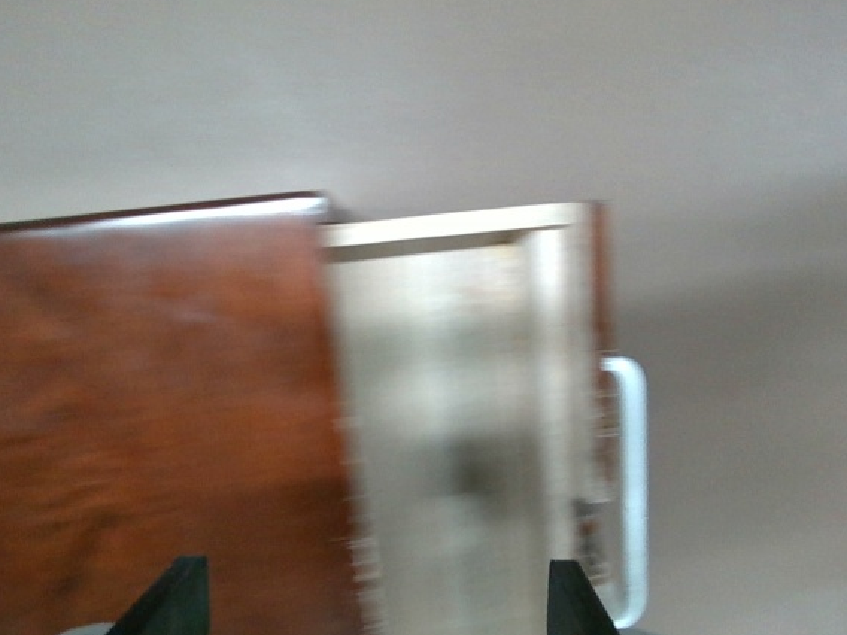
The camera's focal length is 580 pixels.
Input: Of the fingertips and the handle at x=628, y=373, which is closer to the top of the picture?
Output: The handle at x=628, y=373.
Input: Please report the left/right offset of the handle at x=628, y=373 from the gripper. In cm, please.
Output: 12.5 cm to the right.
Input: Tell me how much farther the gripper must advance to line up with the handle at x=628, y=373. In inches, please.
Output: 6.0 in.
